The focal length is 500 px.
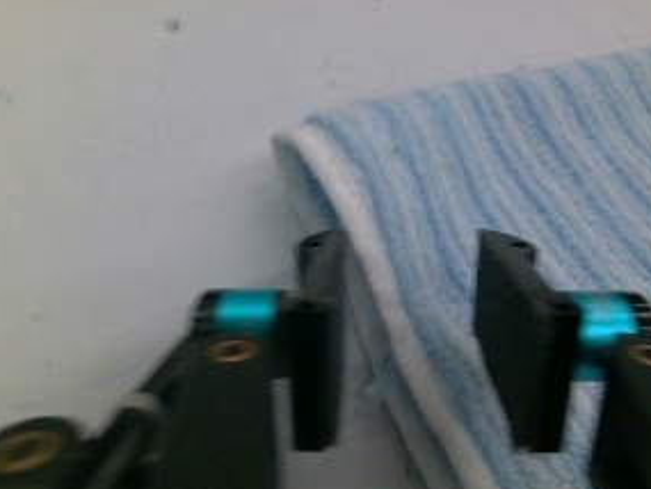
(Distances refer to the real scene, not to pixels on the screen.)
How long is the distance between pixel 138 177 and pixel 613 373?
11.9 cm

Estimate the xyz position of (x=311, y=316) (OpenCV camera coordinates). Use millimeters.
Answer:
(-2, 11, 73)

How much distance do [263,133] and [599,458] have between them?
120mm

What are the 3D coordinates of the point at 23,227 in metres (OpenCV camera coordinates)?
(-0.071, -0.004, 0.122)

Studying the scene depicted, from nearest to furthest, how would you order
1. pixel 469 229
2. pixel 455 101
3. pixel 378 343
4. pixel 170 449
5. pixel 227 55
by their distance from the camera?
pixel 170 449 → pixel 378 343 → pixel 469 229 → pixel 455 101 → pixel 227 55

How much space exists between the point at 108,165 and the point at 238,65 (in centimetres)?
5.8

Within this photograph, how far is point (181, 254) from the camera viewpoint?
124mm

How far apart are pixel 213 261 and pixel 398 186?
0.160 ft

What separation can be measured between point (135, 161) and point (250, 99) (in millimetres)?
41

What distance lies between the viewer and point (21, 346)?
4.19 inches

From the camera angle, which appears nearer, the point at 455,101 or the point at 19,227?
the point at 19,227

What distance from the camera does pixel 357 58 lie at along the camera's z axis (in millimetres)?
179

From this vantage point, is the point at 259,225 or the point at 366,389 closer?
the point at 366,389

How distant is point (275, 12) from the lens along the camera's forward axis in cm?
18.9

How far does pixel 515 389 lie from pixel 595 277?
0.196 ft

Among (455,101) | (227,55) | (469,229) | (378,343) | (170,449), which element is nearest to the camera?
(170,449)

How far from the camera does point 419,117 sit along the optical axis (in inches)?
5.45

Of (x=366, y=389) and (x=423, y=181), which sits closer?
(x=366, y=389)

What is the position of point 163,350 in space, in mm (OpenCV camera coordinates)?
(-35, 23, 110)

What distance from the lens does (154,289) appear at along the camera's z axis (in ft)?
0.387

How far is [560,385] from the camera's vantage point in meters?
0.070

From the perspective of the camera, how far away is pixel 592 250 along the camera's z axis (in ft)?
0.422

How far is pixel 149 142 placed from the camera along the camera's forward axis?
0.469 feet
